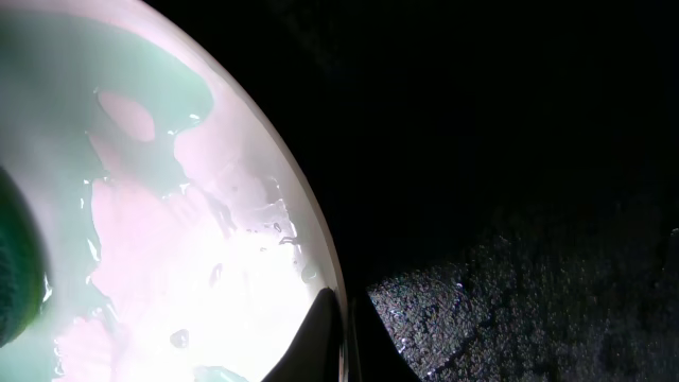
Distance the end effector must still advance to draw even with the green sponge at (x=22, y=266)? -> Around 2.5 centimetres
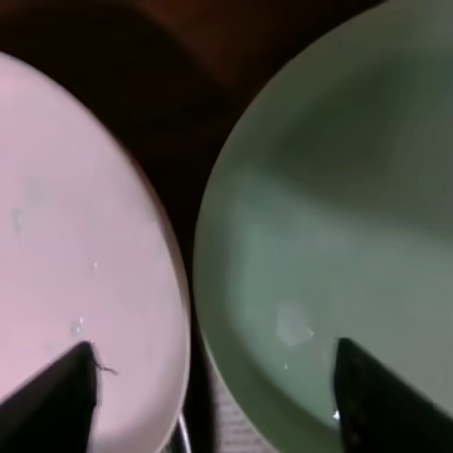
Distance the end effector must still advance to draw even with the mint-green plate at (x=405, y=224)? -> Around 6.4 centimetres
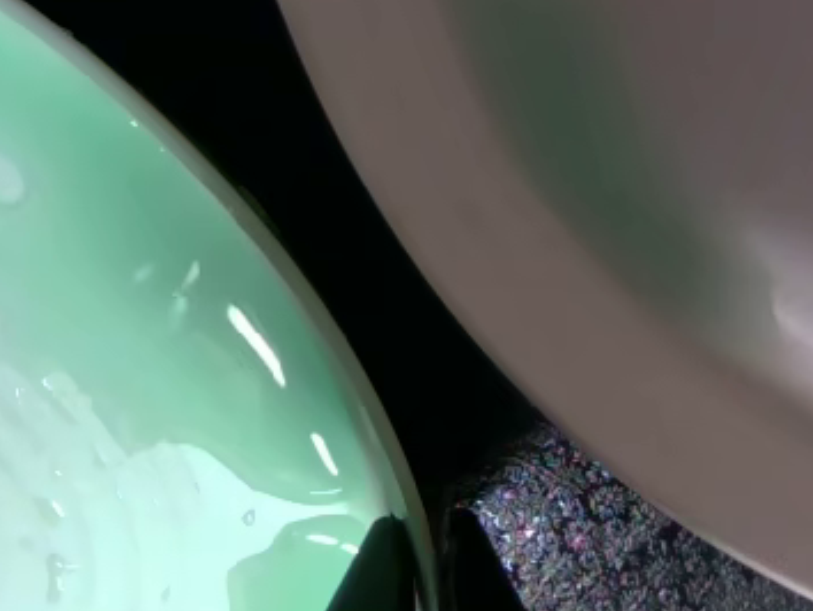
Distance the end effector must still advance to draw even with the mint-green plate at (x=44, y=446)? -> Around 1.7 centimetres
